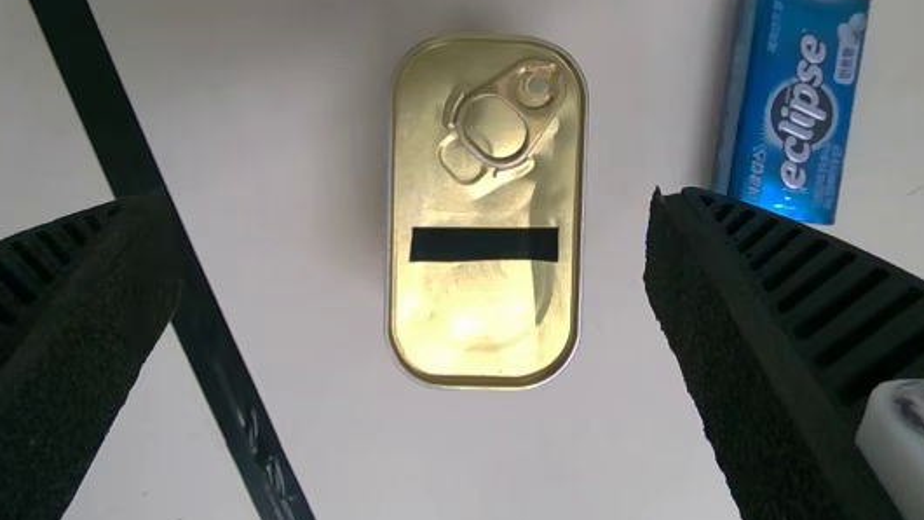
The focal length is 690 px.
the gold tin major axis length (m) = 0.095
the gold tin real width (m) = 0.052
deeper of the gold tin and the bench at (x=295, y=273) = bench
